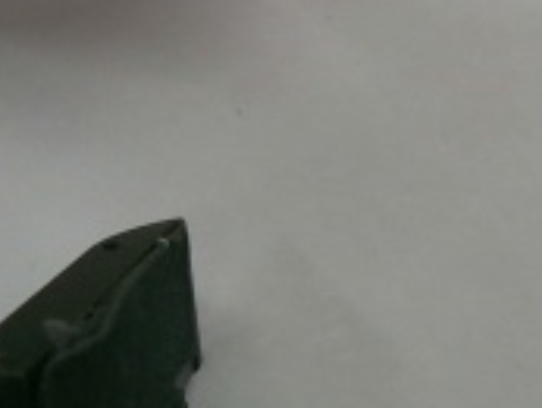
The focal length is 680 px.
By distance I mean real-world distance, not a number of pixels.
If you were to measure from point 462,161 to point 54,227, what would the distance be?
73 millimetres

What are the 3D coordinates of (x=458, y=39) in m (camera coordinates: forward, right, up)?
(0.134, 0.038, 0.033)

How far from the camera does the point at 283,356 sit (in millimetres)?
111

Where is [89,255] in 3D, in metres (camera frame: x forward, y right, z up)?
(0.086, -0.021, -0.006)

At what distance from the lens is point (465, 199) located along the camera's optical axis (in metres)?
0.118

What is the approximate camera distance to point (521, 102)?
0.411 feet

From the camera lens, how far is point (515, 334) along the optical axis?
106 mm

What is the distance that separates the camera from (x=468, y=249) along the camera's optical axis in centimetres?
11.4

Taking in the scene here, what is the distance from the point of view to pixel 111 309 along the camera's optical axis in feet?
0.244

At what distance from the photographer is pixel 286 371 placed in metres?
0.110

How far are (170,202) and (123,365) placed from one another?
55 mm

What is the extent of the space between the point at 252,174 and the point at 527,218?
0.050 meters

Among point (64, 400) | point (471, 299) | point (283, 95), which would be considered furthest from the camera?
point (283, 95)

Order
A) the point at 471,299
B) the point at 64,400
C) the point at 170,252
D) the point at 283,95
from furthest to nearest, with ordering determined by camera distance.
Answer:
the point at 283,95, the point at 471,299, the point at 170,252, the point at 64,400

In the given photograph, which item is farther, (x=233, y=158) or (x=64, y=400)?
(x=233, y=158)

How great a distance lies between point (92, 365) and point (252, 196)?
0.196ft

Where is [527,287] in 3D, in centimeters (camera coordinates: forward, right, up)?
(10.9, 4.3, -1.4)

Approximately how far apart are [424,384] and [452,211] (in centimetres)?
3.1

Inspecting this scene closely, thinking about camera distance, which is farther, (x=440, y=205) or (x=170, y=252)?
(x=440, y=205)

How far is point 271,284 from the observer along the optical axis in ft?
0.386

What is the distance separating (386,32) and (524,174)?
41 millimetres

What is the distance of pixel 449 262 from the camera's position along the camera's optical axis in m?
0.113
